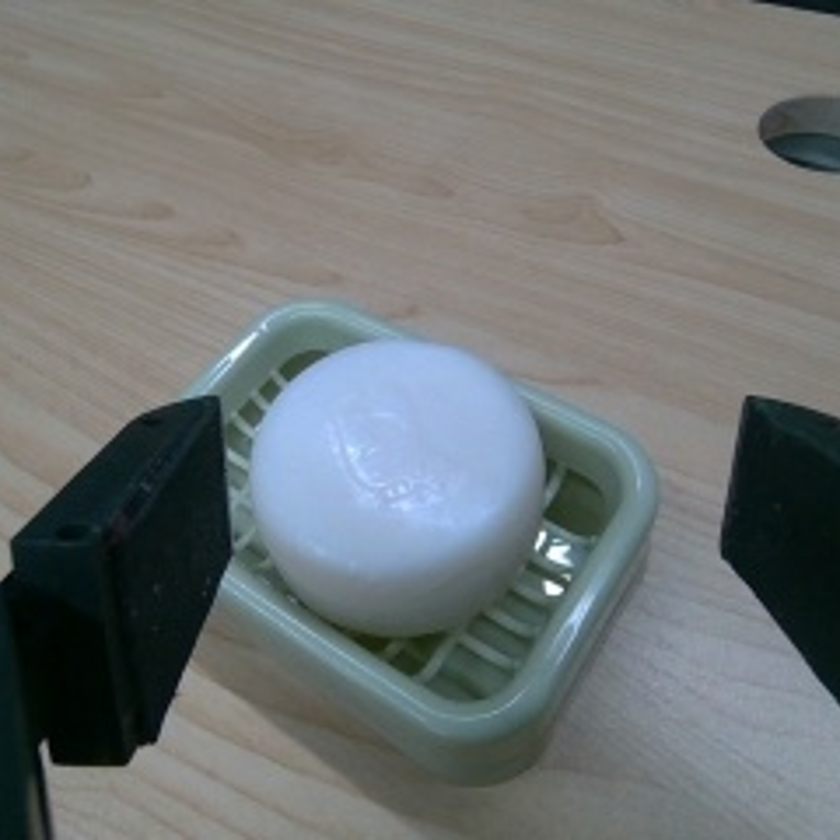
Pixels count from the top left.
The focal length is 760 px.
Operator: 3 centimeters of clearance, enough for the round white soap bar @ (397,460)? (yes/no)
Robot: No
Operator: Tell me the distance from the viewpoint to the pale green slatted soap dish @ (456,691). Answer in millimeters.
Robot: Estimated at 159 millimeters.
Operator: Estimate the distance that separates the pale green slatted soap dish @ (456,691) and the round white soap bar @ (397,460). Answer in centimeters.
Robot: The distance is about 5 centimeters.
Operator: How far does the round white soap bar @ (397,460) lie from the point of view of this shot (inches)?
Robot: It's about 6 inches away.
